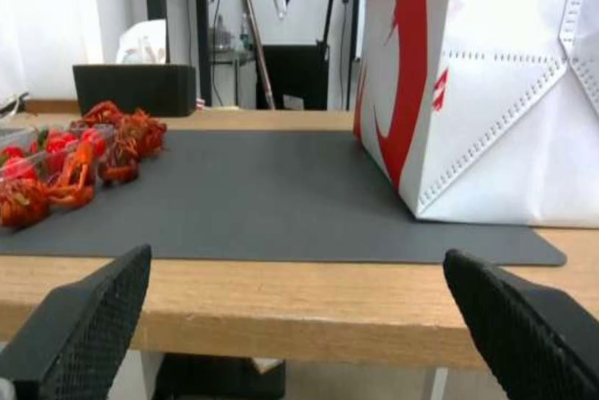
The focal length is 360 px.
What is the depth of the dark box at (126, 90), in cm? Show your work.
Real size ~ 23.8 cm
Edge pixels: (76, 90), (195, 90)
Size in pixels = 195 - 76 = 119 px
Distance from the camera = focal length * real size / size in pixels = 360 * 23.8 / 119 = 72.0 cm
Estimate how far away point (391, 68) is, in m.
0.343
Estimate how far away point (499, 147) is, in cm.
26.8
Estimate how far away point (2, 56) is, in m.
0.835
